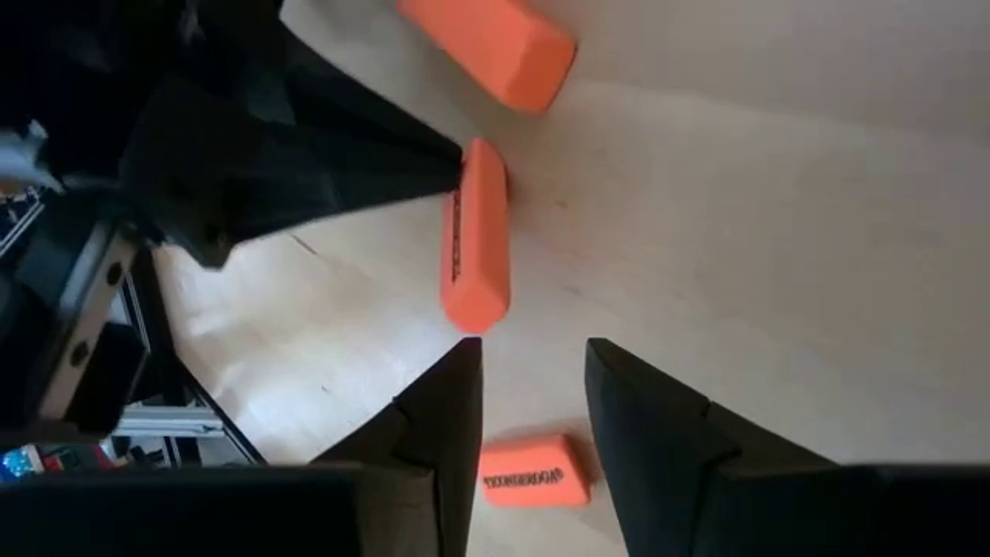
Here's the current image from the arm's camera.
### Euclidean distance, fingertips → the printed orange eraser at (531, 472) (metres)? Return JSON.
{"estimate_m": 0.077}

